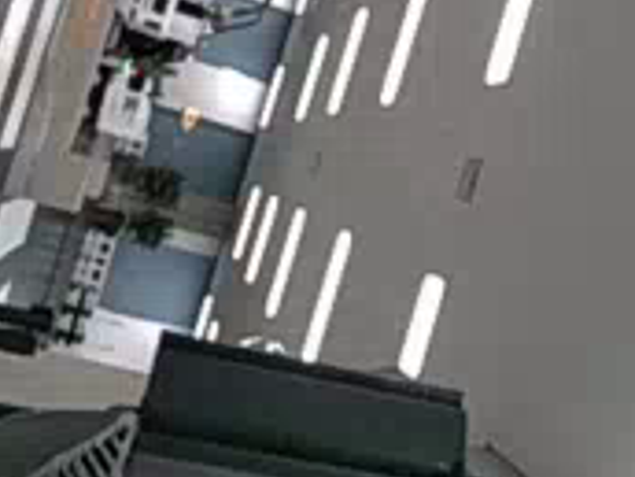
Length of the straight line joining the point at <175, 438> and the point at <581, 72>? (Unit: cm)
About 257.3 centimetres, straight-line.
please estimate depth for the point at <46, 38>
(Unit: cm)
I'd say 575.3 centimetres.
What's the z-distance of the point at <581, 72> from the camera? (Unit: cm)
It's about 342.1 centimetres away.
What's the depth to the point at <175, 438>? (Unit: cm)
Maybe 161.7 centimetres.
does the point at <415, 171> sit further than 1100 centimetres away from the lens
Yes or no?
No.
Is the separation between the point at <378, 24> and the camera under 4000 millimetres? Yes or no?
No.
